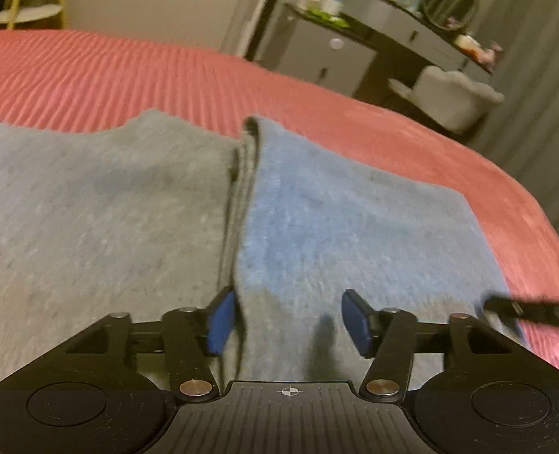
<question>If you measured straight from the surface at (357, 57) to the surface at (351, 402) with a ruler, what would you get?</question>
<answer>~157.5 cm.</answer>
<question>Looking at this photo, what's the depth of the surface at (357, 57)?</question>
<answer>~134.2 cm.</answer>
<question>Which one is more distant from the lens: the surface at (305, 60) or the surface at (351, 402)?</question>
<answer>The surface at (305, 60).</answer>
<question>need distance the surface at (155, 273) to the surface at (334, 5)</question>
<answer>~174.4 cm.</answer>
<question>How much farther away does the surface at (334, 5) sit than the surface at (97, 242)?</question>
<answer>~122.0 cm.</answer>
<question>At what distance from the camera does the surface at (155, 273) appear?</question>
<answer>~16.2 cm.</answer>
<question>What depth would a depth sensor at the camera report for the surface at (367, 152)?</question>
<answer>~39.9 cm.</answer>
